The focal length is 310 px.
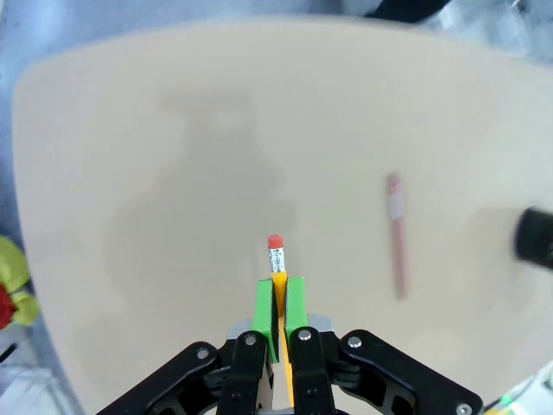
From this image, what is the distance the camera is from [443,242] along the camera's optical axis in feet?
1.093

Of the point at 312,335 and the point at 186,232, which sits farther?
the point at 186,232

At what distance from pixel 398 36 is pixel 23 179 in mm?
416

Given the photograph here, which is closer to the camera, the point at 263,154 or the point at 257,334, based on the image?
the point at 257,334

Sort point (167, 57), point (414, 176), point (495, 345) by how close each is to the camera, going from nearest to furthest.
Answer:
point (167, 57), point (414, 176), point (495, 345)

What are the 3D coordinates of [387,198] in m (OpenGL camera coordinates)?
(0.109, 0.015, -0.310)

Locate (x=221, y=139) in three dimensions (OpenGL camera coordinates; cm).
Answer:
(-5.3, 6.5, -27.2)

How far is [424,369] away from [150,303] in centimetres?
27.0

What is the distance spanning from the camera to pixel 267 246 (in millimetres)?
296

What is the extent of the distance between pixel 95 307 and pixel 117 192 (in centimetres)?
12.4

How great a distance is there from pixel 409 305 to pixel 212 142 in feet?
0.929

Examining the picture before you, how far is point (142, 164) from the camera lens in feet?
0.863

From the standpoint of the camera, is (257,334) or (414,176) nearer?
(257,334)

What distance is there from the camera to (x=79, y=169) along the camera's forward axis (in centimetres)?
25.2

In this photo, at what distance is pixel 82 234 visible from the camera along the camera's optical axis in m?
0.262

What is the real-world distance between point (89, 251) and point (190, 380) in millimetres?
237

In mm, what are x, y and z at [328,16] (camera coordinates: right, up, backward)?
(200, 818, -1124)

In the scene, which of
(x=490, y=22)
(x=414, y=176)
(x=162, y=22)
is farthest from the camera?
(x=490, y=22)

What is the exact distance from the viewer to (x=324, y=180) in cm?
29.5

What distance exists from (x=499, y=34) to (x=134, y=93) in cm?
189.3

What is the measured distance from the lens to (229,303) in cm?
30.0

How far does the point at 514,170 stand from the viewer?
0.338m

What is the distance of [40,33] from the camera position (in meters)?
0.929
